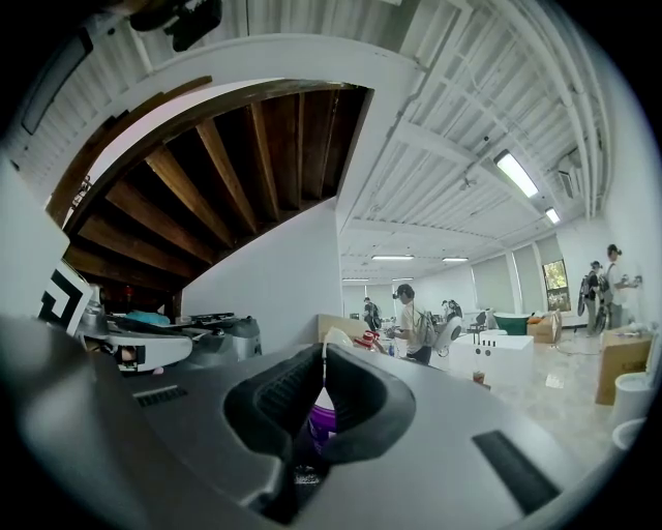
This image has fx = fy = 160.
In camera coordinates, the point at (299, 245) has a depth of 1.673 m.
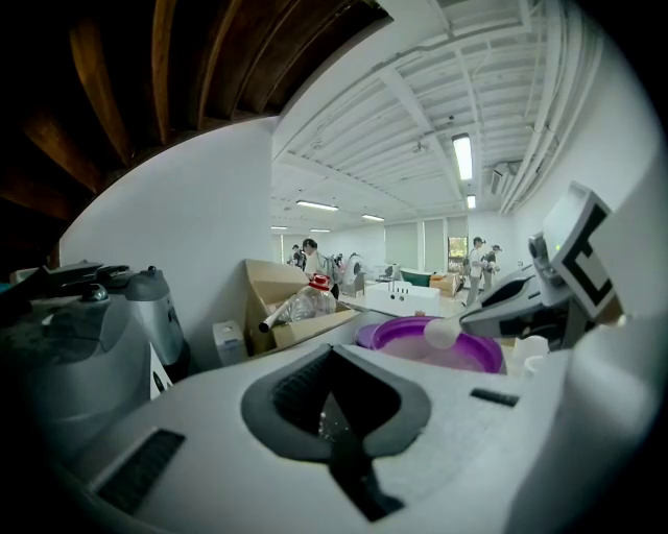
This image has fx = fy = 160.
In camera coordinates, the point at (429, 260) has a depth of 4.776 m.
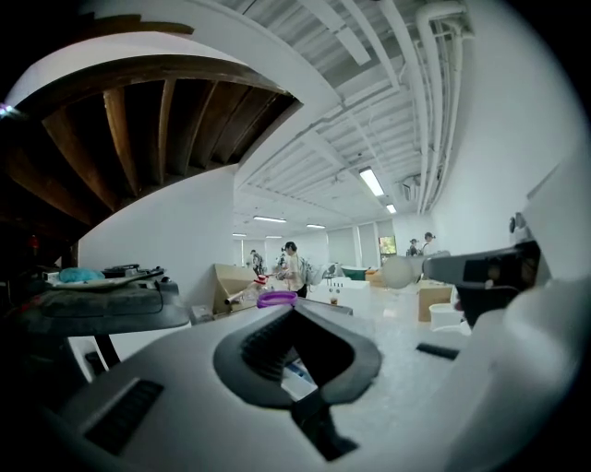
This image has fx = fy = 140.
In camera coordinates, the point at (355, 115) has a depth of 1.158 m.
